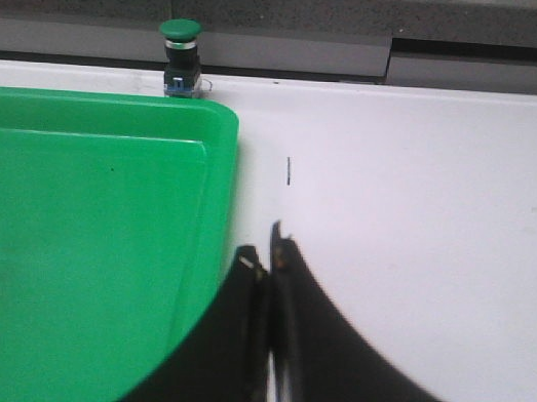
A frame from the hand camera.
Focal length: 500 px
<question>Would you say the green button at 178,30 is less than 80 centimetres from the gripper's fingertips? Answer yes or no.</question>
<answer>Yes.</answer>
